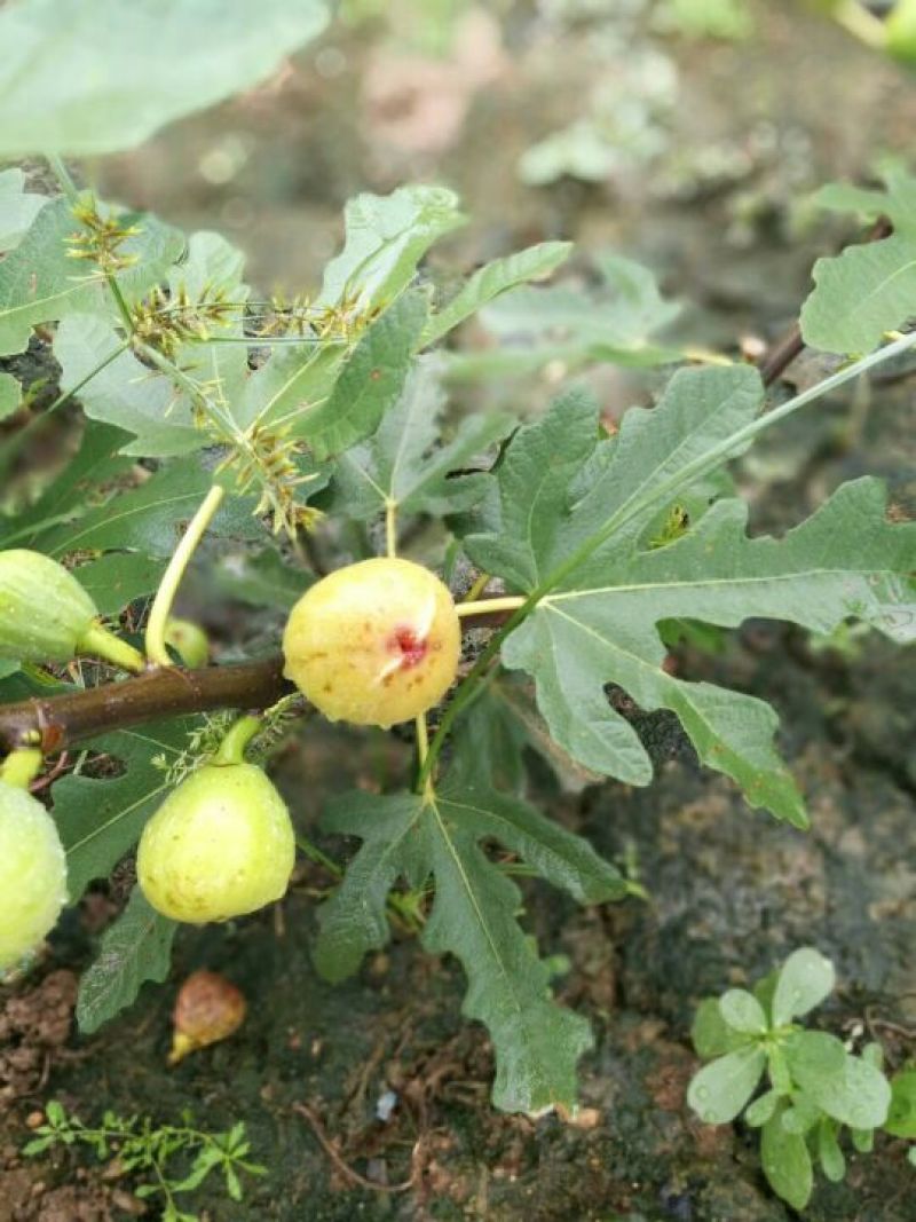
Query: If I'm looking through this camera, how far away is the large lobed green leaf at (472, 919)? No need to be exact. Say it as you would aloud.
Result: four hundred ninety-seven millimetres
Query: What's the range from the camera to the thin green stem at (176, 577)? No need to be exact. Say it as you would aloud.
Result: four hundred fifty-two millimetres
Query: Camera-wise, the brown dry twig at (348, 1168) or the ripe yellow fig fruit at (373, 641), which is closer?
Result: the ripe yellow fig fruit
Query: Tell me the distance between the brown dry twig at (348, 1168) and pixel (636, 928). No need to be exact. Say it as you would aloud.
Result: one hundred twenty-seven millimetres
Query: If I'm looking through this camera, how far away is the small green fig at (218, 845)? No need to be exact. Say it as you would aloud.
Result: four hundred twenty-one millimetres
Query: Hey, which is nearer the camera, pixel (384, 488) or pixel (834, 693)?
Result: pixel (384, 488)
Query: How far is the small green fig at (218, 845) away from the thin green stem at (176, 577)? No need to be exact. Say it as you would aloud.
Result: seventy-two millimetres
